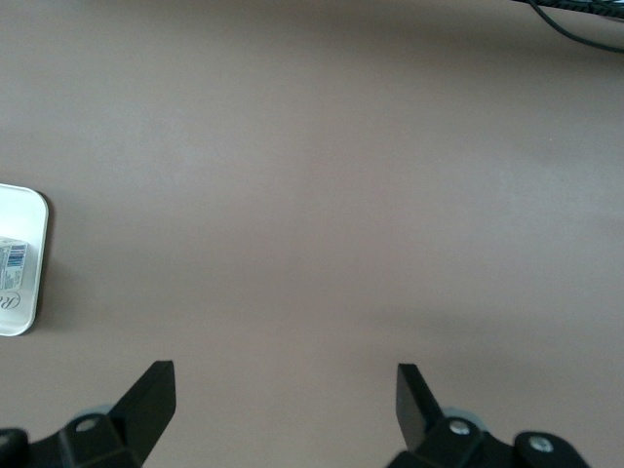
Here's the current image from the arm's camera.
Q1. Please report the distance between the lens and the spot at 281,171.
A) 88.1 centimetres
B) 34.7 centimetres
C) 55.3 centimetres
A1. C

Q2. Straight-line distance, the spot at 60,390 to the spot at 170,332?
A) 19.0 centimetres
B) 12.5 centimetres
A2. A

Q3. How far back from the lens is the spot at 328,420?
A) 57.3 centimetres
B) 217.3 centimetres
C) 139.3 centimetres
D) 89.3 centimetres
A3. A

Q4. the depth at the spot at 430,329?
A) 56.6 centimetres
B) 22.8 centimetres
C) 35.9 centimetres
D) 89.3 centimetres
A4. A

Q5. What is the depth value of the spot at 170,332?
A) 17.0 centimetres
B) 102.6 centimetres
C) 31.0 centimetres
D) 56.4 centimetres
A5. D

Q6. Can you estimate how far the spot at 281,171 is from the spot at 328,420?
A) 165.4 centimetres
B) 38.4 centimetres
C) 18.5 centimetres
D) 79.7 centimetres
A6. B

Q7. Let me check the distance from the spot at 492,187 to the spot at 430,329.
A) 23.0 centimetres
B) 14.3 centimetres
A7. A

Q8. In this picture, how far from the camera is the spot at 492,187?
A) 55.6 centimetres
B) 93.1 centimetres
C) 19.9 centimetres
D) 33.3 centimetres
A8. A

